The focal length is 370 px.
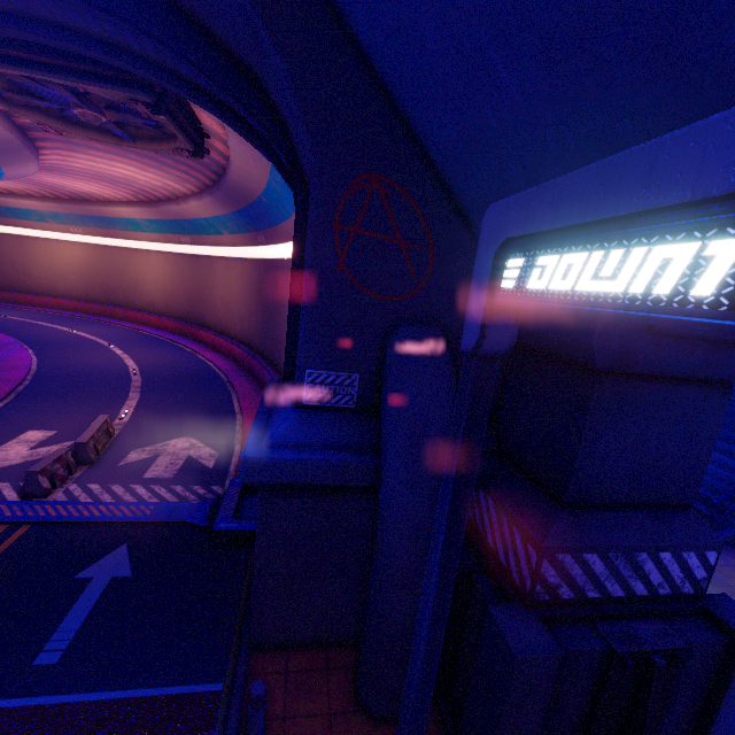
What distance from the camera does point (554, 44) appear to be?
2814 millimetres

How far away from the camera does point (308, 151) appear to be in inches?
213

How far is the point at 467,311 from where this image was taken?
264cm

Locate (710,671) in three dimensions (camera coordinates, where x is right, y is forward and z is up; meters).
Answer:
(4.77, 5.12, -4.23)

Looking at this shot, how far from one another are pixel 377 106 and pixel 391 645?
26.1 ft

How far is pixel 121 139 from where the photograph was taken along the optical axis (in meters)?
14.0

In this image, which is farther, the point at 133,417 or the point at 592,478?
the point at 133,417

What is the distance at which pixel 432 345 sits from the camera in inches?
239

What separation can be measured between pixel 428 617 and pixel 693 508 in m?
15.8

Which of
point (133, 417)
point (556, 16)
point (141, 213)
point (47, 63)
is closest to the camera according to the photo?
point (556, 16)

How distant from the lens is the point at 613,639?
15.6ft

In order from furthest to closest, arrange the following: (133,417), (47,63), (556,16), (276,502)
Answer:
(133,417) > (47,63) > (276,502) > (556,16)

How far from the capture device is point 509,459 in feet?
20.7

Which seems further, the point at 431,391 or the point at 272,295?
the point at 272,295

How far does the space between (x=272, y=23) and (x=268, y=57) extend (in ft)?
1.86

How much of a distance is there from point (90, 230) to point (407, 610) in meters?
48.1

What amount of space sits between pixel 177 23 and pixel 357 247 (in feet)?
18.6

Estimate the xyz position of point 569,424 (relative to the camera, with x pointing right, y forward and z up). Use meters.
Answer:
(2.73, 4.98, -0.77)

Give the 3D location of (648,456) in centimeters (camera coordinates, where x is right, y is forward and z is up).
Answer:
(381, 498, -121)

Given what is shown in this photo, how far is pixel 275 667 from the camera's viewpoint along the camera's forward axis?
640 centimetres

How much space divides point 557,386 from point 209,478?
1114 centimetres

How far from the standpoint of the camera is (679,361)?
4.48 metres

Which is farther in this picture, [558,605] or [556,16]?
[558,605]
